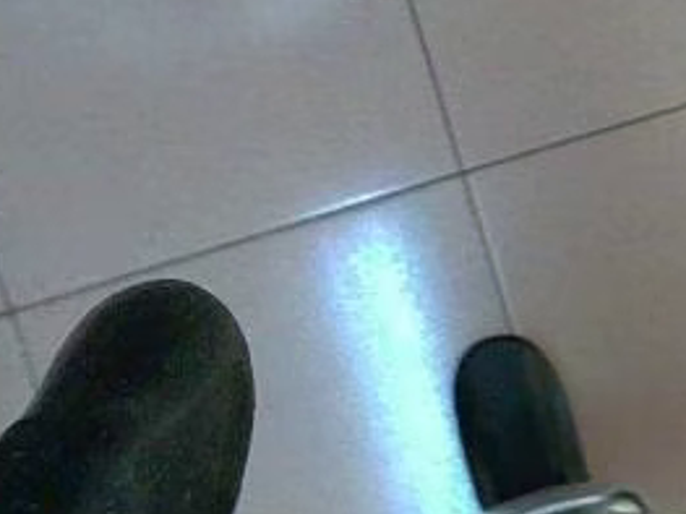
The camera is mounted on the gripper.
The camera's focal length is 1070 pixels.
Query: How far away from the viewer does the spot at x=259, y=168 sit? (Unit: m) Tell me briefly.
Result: Depth: 0.664 meters.
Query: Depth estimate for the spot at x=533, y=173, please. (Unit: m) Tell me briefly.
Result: Somewhere near 0.643 meters.
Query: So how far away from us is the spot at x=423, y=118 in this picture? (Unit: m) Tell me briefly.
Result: Approximately 0.652 meters.
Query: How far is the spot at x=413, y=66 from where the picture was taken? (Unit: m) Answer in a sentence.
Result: It's 0.654 meters away.
